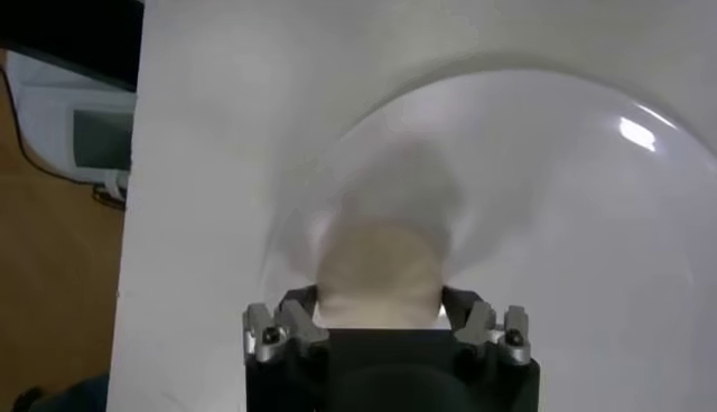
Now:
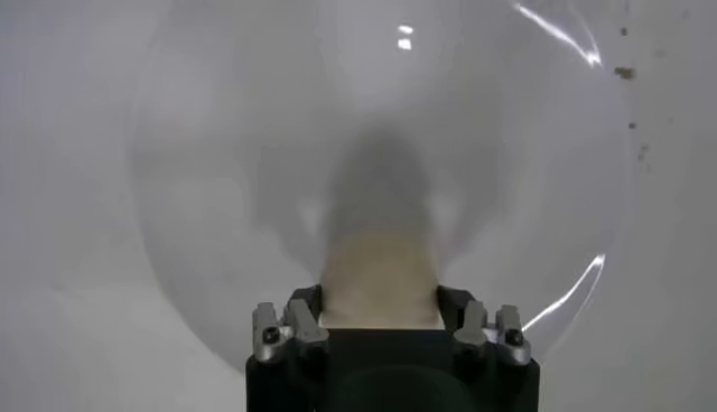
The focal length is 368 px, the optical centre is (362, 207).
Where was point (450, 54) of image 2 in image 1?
[587, 215]
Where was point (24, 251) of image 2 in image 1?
[150, 358]
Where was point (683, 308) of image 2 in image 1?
out of view
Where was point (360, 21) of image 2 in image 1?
[496, 175]
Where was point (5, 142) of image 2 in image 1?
[148, 255]
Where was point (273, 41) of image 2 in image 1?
[407, 189]
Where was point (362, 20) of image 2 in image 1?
[498, 174]
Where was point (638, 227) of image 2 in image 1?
out of view
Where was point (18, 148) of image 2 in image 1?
[158, 262]
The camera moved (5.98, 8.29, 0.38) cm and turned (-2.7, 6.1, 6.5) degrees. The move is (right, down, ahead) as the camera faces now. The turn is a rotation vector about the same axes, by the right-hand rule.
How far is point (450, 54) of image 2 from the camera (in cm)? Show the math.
In image 1: (587, 215)
Lens distortion: small
Without the rotation = (587, 215) rotated by (2.7, -6.1, -6.5) degrees = (535, 176)
Shift in y = 176 − 54 = 122 px
Pixels from centre = 176 − 207 = -31 px
Depth = (focal length × move down − pixels from centre × move ahead) / shift = (368 × 8.29 − (-31) × 0.38) / 122 = (3050.72 − (-11.78)) / 122 = 3062.5 / 122 = 25.1 cm
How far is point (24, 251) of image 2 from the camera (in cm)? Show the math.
In image 1: (150, 358)
Lens distortion: small
Without the rotation = (150, 358) rotated by (2.7, -6.1, -6.5) degrees = (118, 374)
Shift in y = 374 − 251 = 123 px
Pixels from centre = 374 − 207 = 167 px
Depth = (focal length × move down − pixels from centre × move ahead) / shift = (368 × 8.29 − 167 × 0.38) / 123 = (3050.72 − 63.46) / 123 = 2987.26 / 123 = 24.3 cm
